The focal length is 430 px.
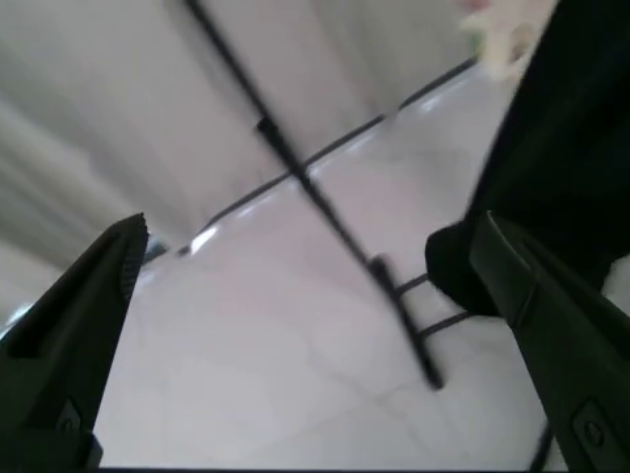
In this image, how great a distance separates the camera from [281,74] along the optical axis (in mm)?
1437

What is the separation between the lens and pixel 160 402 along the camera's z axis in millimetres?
1358

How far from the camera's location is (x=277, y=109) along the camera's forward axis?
4.964ft

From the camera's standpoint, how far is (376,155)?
1.568 metres

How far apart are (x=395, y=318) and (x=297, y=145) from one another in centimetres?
76.7

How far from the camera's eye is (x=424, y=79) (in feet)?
5.246

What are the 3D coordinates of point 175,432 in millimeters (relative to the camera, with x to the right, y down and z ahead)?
(-431, 607, 1273)

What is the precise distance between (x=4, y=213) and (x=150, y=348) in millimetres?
679

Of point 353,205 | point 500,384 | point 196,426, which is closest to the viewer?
point 500,384

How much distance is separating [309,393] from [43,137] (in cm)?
107.0

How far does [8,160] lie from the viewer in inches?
48.92

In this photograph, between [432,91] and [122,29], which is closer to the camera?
[122,29]

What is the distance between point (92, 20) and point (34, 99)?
0.925 ft

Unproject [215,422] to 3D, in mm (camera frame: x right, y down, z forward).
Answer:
(-295, 553, 1239)

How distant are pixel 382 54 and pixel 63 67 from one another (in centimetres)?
101.7

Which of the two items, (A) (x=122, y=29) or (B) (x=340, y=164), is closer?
(A) (x=122, y=29)

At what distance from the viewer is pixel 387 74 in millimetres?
1532

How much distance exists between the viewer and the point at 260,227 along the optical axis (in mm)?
1615

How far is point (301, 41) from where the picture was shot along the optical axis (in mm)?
1379

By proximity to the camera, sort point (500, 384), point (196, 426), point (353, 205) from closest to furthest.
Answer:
point (500, 384), point (196, 426), point (353, 205)

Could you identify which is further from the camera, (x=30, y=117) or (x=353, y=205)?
(x=353, y=205)

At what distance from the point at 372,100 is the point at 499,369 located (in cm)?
100.3

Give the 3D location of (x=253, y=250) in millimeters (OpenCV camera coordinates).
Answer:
(-227, 52, 1562)
